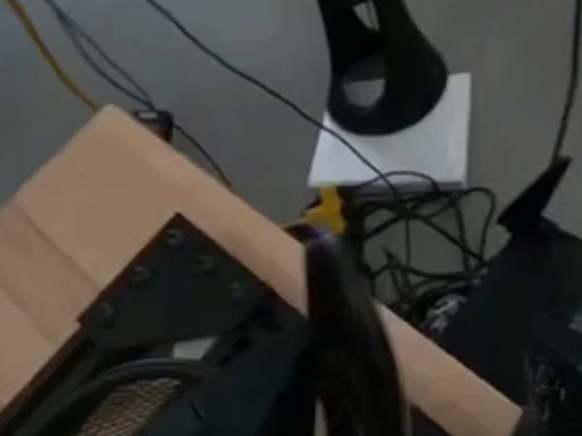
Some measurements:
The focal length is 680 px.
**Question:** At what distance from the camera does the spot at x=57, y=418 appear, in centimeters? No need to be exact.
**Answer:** Approx. 27 centimeters

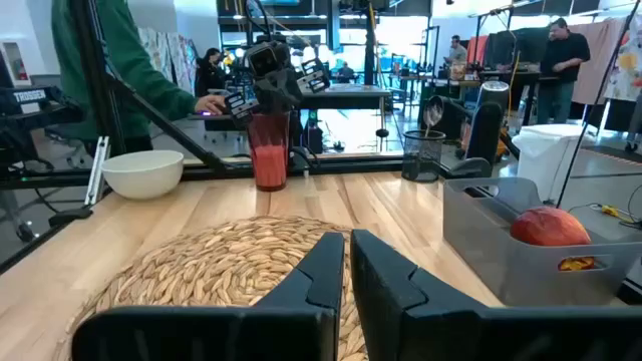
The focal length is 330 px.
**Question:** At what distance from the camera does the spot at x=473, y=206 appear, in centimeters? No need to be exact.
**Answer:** Approx. 39 centimeters

